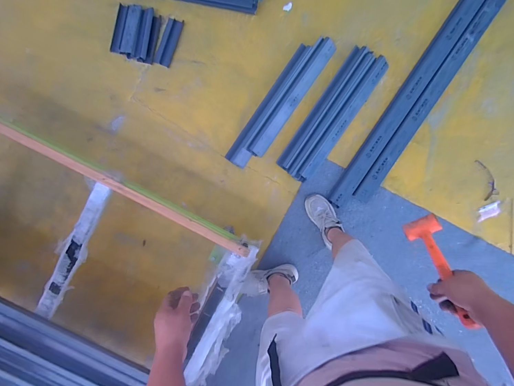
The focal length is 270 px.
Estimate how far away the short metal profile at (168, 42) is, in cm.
119.4
